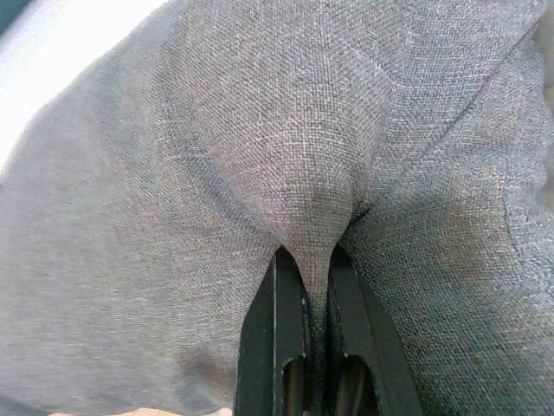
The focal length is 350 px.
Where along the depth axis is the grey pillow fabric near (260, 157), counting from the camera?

0.081m

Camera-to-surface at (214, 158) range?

0.096m

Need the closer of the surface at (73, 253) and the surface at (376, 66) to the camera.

the surface at (376, 66)

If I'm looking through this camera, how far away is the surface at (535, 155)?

0.095m

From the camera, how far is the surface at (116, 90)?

0.137m

